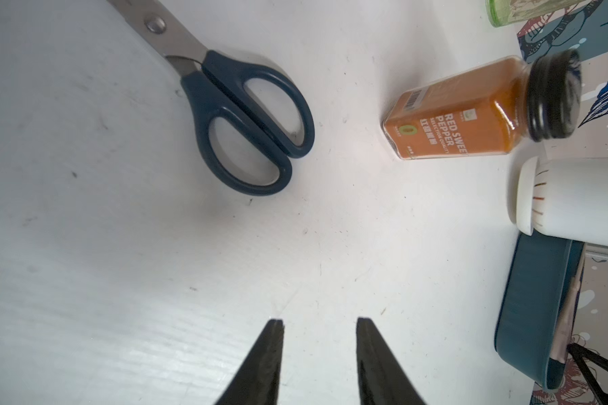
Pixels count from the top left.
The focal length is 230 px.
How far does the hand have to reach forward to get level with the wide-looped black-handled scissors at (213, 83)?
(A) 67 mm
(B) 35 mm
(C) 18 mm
A
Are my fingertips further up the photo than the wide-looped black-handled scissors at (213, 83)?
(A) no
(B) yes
A
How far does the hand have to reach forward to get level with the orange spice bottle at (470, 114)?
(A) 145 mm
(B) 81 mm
B
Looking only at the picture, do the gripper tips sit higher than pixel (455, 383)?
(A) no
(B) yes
B
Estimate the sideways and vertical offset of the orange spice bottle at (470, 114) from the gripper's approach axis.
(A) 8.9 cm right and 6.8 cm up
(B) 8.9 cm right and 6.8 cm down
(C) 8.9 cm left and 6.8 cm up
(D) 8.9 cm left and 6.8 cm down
A
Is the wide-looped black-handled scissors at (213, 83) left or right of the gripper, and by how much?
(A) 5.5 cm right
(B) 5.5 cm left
B
